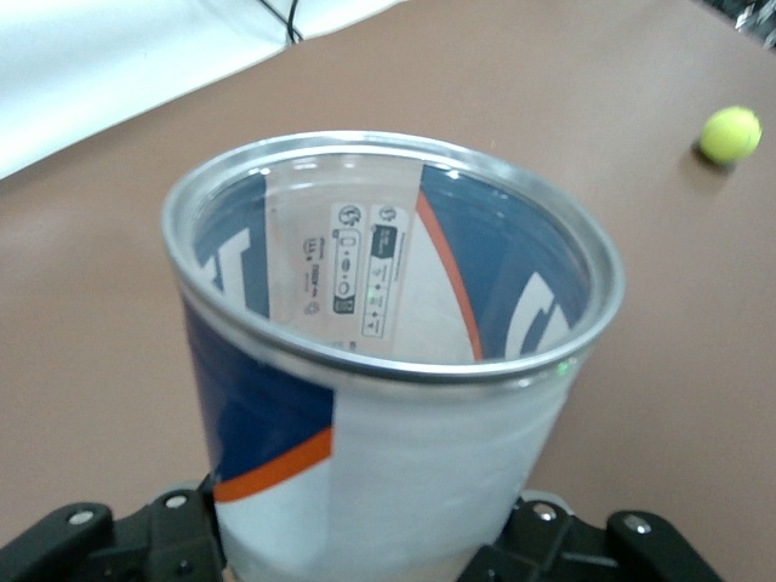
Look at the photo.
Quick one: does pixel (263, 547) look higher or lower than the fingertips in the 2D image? lower
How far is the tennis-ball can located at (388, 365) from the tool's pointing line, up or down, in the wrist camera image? 5.9 cm up
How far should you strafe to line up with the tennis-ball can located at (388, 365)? 1.0 cm to the right
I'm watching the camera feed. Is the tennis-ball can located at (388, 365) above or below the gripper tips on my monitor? above
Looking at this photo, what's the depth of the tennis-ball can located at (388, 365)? 7.3 cm
